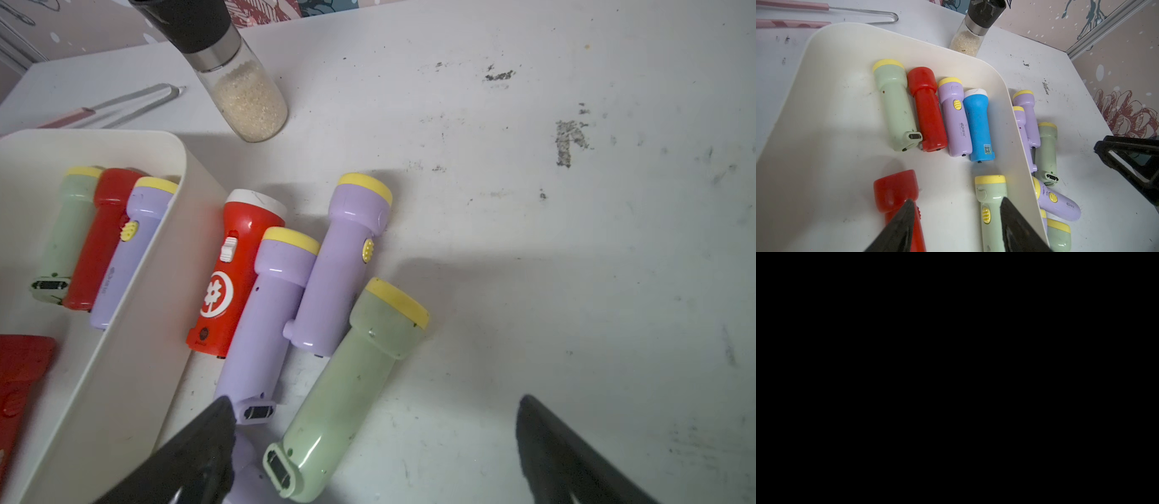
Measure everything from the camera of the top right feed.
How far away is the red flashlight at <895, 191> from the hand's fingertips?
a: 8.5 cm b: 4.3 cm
a
